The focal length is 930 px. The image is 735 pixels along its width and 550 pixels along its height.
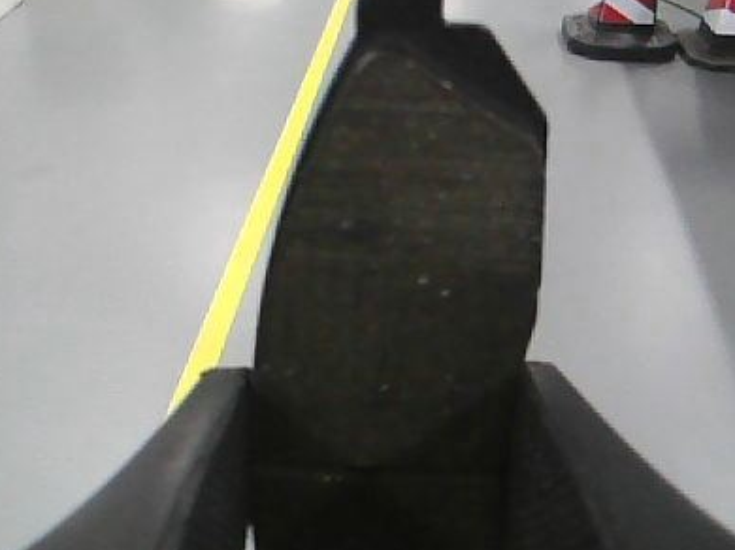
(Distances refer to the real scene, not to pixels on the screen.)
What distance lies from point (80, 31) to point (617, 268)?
2073 mm

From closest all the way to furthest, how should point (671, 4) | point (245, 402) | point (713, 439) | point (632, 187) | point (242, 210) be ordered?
1. point (245, 402)
2. point (713, 439)
3. point (242, 210)
4. point (632, 187)
5. point (671, 4)

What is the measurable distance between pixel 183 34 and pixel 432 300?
10.524 ft

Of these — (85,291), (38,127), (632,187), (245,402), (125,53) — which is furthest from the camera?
(125,53)

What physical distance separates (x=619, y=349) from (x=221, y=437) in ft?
5.893

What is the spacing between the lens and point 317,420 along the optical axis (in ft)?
0.406

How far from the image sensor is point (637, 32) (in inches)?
120.79

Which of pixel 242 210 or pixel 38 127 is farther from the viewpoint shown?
pixel 38 127

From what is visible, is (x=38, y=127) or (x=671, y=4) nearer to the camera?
(x=38, y=127)

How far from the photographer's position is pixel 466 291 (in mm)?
120

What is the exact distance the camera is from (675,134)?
2.592 m

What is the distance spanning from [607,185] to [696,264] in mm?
371

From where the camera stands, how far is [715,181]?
237.1cm

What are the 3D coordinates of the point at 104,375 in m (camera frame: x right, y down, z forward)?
(-0.469, 0.179, 1.693)

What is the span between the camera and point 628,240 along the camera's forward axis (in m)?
2.143

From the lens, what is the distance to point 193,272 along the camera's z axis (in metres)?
1.965

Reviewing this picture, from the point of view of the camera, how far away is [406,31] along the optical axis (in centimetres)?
12.3

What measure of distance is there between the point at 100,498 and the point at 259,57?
300.0cm

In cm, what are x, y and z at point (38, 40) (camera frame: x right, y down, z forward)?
(-109.5, -78.2, 307.6)

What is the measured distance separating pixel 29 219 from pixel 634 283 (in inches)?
53.35

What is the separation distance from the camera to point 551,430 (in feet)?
0.329

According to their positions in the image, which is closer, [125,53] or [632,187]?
[632,187]

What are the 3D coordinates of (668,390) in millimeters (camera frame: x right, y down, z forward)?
(549, 211, 1725)
